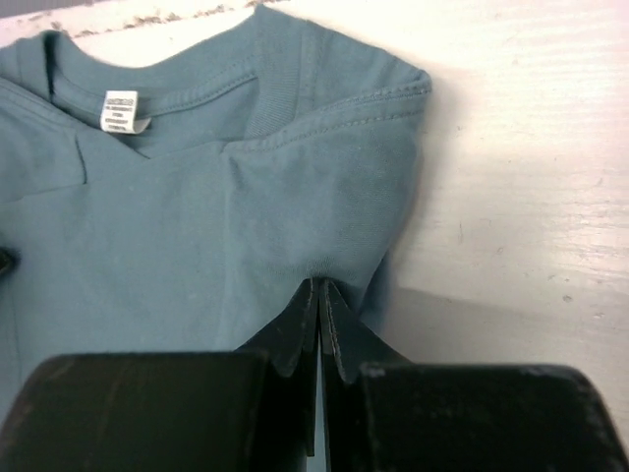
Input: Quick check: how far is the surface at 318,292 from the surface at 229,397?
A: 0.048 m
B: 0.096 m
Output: B
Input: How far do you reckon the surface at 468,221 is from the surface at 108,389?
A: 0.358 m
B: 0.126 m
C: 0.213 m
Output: B
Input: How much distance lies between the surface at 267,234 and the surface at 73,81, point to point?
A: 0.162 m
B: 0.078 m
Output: A
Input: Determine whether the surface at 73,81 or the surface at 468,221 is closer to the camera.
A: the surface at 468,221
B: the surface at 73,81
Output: A
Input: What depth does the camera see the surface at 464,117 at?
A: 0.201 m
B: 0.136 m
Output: B
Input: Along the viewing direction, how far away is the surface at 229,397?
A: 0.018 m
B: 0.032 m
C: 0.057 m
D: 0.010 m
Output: B
